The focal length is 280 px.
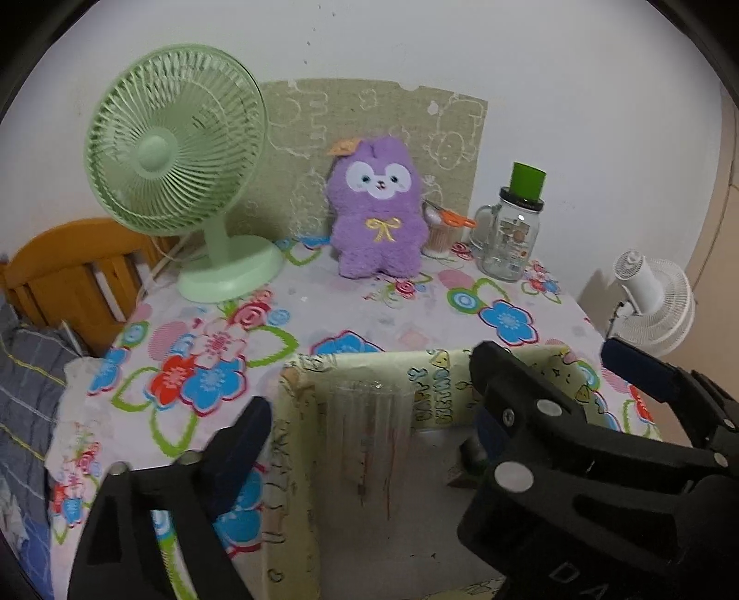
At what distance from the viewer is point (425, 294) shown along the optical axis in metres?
0.376

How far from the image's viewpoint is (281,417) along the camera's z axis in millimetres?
126

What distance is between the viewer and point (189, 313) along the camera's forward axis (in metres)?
0.317

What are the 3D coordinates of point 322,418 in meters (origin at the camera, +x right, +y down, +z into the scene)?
(-0.032, 0.063, 0.176)

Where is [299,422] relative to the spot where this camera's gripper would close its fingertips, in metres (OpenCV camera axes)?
(-0.039, 0.019, 0.011)

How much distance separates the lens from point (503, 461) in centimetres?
5.1

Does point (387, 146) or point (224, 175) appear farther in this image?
point (387, 146)

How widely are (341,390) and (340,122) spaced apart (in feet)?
1.343

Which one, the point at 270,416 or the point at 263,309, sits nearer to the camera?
the point at 270,416

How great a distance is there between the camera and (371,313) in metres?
0.340

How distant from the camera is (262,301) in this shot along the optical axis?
13.57 inches

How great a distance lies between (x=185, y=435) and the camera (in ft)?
0.654

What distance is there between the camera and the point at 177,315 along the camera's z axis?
31.3 centimetres

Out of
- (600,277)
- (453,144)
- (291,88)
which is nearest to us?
(291,88)

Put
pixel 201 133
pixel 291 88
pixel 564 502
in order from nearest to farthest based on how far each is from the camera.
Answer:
1. pixel 564 502
2. pixel 201 133
3. pixel 291 88

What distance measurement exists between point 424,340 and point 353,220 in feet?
0.597

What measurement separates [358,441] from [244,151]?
0.881ft

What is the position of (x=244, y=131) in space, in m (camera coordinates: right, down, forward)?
(-0.120, -0.179, 0.203)

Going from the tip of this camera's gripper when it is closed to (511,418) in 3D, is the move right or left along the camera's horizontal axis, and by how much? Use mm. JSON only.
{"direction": "right", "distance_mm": 39}

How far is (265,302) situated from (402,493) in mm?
272

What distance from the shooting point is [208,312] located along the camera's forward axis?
32.2 cm

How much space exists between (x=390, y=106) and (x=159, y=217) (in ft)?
1.191

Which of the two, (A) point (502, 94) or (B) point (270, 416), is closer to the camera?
(B) point (270, 416)

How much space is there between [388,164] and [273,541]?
423mm

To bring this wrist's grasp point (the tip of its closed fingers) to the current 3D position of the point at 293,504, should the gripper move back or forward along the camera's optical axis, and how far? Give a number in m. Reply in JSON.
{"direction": "back", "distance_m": 0.023}

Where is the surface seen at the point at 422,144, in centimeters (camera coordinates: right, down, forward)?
(8.3, -29.3, 39.8)

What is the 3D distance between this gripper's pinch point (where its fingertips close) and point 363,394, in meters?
0.021
